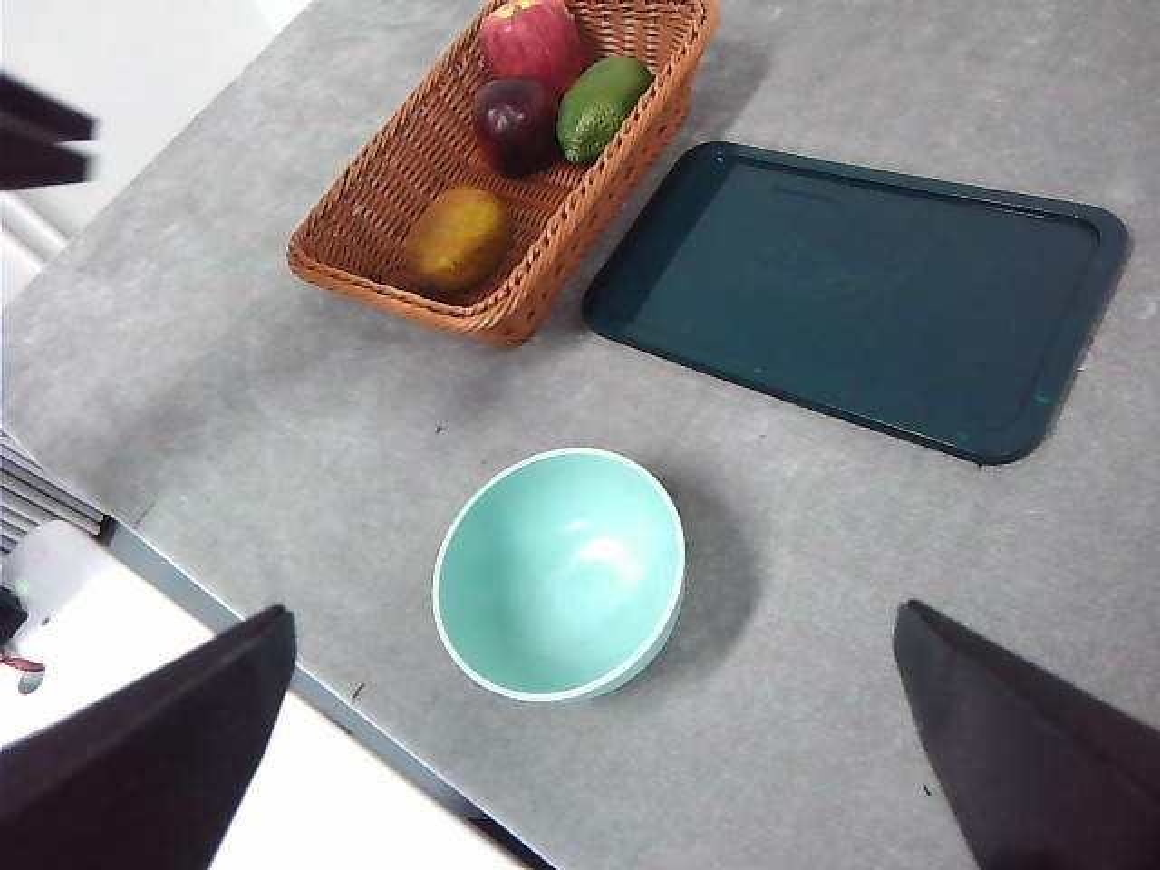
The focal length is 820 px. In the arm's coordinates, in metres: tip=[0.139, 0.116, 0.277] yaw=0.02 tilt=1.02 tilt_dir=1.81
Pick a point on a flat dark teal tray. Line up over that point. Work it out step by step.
Flat dark teal tray: at (852, 292)
Where the gripper would land: (818, 867)
Offset right in the picture ≈ 0.064 m
Offset up in the picture ≈ 0.280 m
Picture right, in the arm's axes = (cos(yaw), sin(yaw)) = (cos(0.02), sin(0.02)) = (1.000, 0.020)
Picture up, in the arm's axes = (-sin(yaw), cos(yaw)) = (-0.020, 1.000)
Move = offset right × picture right + offset up × picture up = 0.064 × (1.000, 0.020) + 0.280 × (-0.020, 1.000) = (0.058, 0.281) m
Target = tip + move = (0.139, 0.116) + (0.058, 0.281) = (0.197, 0.397) m
Length of the move = √(0.058² + 0.281²) = 0.287 m
Lined up before moving (within 0.02 m)? 0.287 ≥ 0.02, so no
